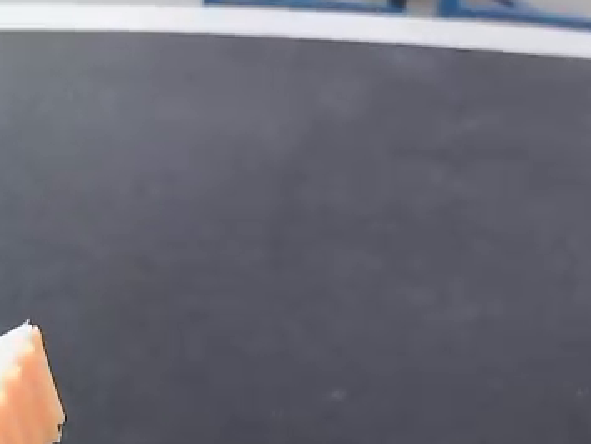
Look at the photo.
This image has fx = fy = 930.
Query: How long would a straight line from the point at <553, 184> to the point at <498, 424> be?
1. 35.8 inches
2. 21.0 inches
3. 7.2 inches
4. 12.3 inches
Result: 4
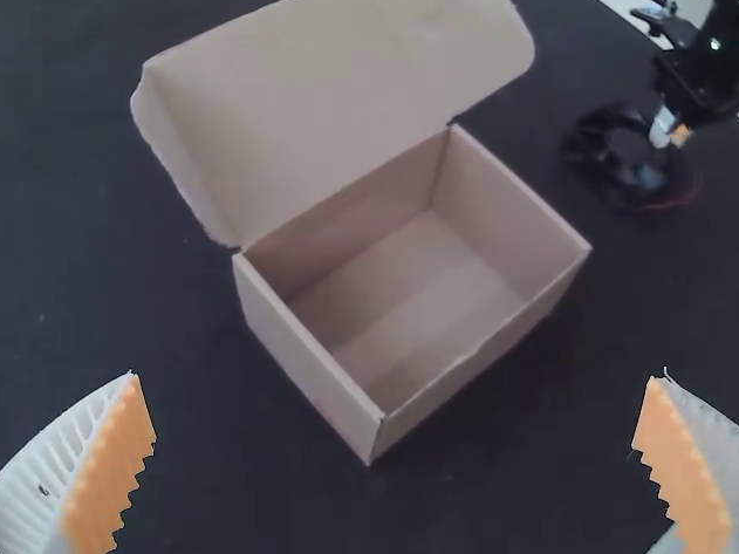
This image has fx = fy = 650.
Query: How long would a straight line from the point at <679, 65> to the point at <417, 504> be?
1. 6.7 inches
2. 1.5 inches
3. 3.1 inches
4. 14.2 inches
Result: 4
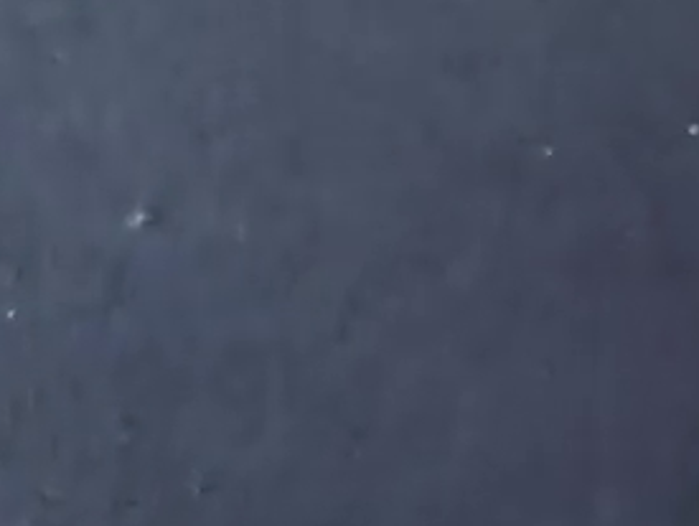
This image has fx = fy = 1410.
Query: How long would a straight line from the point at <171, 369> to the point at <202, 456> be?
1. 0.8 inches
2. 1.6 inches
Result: 1
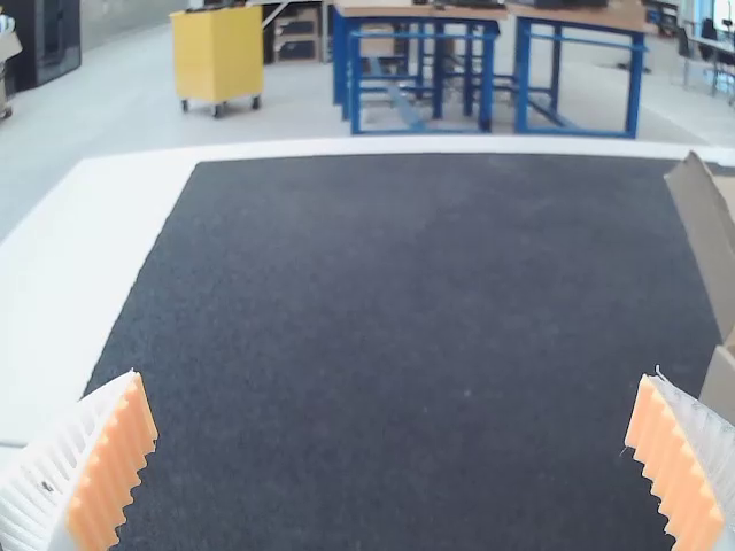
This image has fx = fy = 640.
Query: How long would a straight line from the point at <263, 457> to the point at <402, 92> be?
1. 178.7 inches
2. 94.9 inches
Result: 1
